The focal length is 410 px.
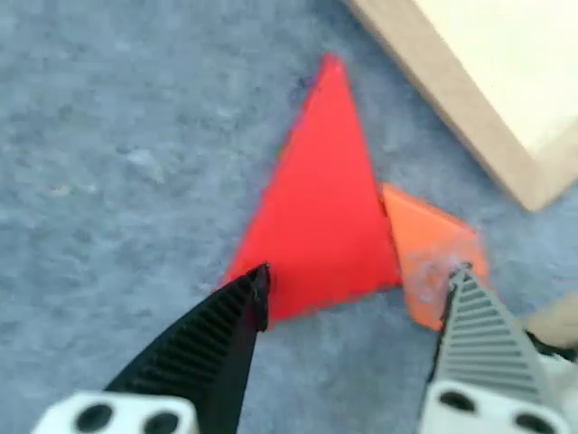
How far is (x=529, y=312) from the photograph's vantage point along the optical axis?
0.141m

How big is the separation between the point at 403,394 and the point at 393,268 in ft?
0.190

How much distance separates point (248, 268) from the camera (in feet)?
0.402

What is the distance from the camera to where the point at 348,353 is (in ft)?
0.463

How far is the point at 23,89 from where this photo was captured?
94 millimetres

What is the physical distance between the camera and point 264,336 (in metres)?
0.134

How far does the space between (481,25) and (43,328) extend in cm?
14.4

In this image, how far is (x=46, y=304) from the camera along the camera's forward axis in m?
0.119

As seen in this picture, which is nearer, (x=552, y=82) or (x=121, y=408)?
(x=121, y=408)

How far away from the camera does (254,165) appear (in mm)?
108

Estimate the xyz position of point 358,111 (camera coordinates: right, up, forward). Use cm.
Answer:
(1.8, 2.8, 10.5)

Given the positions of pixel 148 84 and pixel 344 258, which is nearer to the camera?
pixel 148 84

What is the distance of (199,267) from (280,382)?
0.054 m

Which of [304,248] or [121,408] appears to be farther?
[304,248]

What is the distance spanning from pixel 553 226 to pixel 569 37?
2.17 inches

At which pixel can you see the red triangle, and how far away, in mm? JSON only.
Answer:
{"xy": [321, 208], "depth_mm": 115}

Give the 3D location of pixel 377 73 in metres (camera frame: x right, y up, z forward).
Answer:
(0.022, 0.036, 0.102)

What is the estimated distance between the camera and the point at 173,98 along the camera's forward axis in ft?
0.325
